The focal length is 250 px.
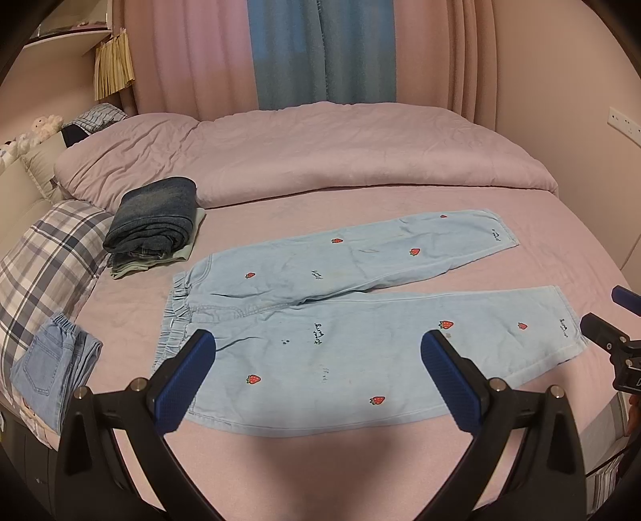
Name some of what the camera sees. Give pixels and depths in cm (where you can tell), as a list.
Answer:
- plaid pillow [43,256]
- bunched pink duvet [320,152]: 59.5 cm

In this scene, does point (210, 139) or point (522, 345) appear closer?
point (522, 345)

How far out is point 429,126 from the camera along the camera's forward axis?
78.2 centimetres

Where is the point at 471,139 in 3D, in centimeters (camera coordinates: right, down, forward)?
(54.6, -44.1, 67.8)

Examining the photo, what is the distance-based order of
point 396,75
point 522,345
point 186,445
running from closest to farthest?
point 186,445
point 522,345
point 396,75

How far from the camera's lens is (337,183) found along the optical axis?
0.586m

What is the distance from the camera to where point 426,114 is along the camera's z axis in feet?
3.008

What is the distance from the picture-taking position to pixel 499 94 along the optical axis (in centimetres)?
91.7

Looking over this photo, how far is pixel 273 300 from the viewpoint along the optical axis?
372 mm

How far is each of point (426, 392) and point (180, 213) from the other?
0.540 metres

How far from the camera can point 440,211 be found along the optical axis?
1.669ft

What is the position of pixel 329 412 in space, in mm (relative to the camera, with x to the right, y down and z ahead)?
(11, 171, 242)

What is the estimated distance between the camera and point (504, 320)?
0.298m

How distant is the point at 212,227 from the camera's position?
1.769 feet

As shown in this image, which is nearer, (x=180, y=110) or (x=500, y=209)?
(x=500, y=209)

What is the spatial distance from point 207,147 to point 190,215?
49.6 cm

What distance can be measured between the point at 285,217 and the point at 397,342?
0.361m

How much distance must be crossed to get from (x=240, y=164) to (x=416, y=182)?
47.0 centimetres
